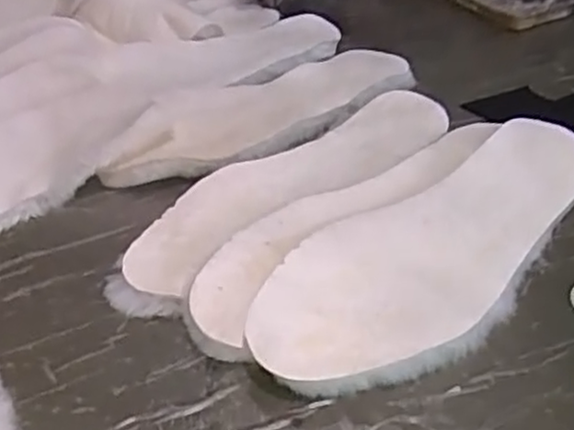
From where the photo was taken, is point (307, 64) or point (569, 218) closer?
point (569, 218)

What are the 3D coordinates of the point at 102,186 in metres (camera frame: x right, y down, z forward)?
(-0.127, -0.020, 0.503)

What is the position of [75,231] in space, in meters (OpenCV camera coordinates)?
(-0.136, 0.010, 0.472)

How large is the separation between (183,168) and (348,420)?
22.2cm

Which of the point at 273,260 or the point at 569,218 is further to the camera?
the point at 569,218

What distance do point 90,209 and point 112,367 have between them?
141mm

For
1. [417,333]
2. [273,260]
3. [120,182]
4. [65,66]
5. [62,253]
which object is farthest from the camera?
[65,66]

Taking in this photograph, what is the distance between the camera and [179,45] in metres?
0.628

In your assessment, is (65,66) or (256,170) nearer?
(256,170)

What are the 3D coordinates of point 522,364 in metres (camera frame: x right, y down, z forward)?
(0.120, 0.076, 0.375)

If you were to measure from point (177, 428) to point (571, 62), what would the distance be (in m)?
0.475

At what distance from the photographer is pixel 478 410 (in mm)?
354

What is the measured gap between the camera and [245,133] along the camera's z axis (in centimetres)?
52.8

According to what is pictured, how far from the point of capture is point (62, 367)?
15.00 inches

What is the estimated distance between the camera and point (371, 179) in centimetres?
46.0

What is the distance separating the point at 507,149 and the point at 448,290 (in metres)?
0.127

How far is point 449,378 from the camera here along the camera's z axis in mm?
367

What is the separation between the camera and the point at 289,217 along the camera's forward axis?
1.433 ft

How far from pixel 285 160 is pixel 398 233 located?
0.112 m

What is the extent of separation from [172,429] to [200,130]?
0.246m

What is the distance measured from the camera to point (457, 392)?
36.2 centimetres

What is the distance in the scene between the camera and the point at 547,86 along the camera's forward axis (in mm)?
606

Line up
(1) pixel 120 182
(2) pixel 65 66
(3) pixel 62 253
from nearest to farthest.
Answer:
1. (3) pixel 62 253
2. (1) pixel 120 182
3. (2) pixel 65 66
